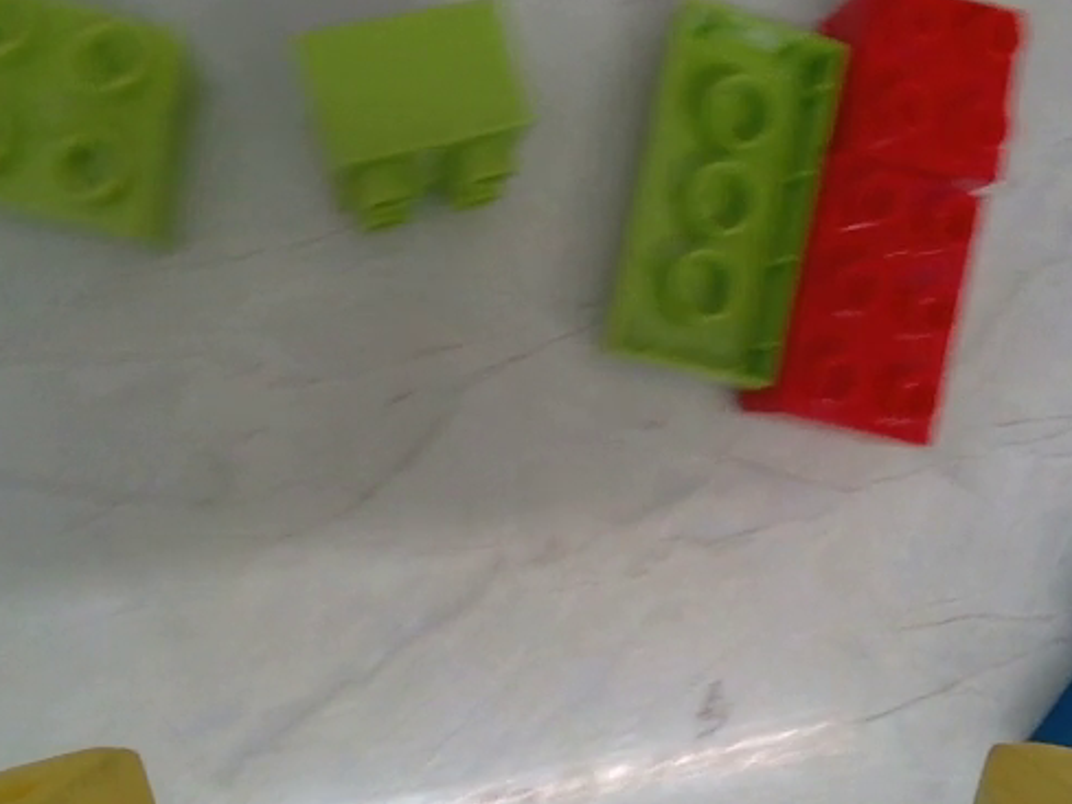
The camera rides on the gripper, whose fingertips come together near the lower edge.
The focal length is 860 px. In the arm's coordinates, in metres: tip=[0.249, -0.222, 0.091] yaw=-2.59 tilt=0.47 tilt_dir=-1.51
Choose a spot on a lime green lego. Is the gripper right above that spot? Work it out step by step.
Lime green lego: at (750, 86)
Spot straight below the gripper: (471, 637)
Error right in the image: about 0.050 m
Error up in the image: about 0.101 m
Image right, in the arm's axes = (cos(yaw), sin(yaw)) = (cos(-2.59), sin(-2.59)) = (-0.852, -0.524)
Image up, in the arm's axes = (-sin(yaw), cos(yaw)) = (0.524, -0.852)
Move = error right * image right + error up * image up = 0.050 * (-0.852, -0.524) + 0.101 * (0.524, -0.852) = (0.010, -0.112) m
Goal = tip + move = (0.249, -0.222) + (0.010, -0.112) = (0.259, -0.334) m
Distance to move = sqrt(0.010^2 + (-0.112)^2) = 0.112 m
Lined up (within 0.02 m)? 0.112 >= 0.02, so no
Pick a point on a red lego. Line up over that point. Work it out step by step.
Red lego: at (926, 93)
Spot straight below the gripper: (471, 637)
Error right in the image: about 0.080 m
Error up in the image: about 0.099 m
Image right, in the arm's axes = (cos(yaw), sin(yaw)) = (cos(-2.59), sin(-2.59)) = (-0.852, -0.524)
Image up, in the arm's axes = (-sin(yaw), cos(yaw)) = (0.524, -0.852)
Move = error right * image right + error up * image up = 0.080 * (-0.852, -0.524) + 0.099 * (0.524, -0.852) = (-0.016, -0.126) m
Goal = tip + move = (0.249, -0.222) + (-0.016, -0.126) = (0.233, -0.348) m
Distance to move = sqrt((-0.016)^2 + (-0.126)^2) = 0.127 m
Lined up before the move (within 0.02 m)? 0.127 >= 0.02, so no
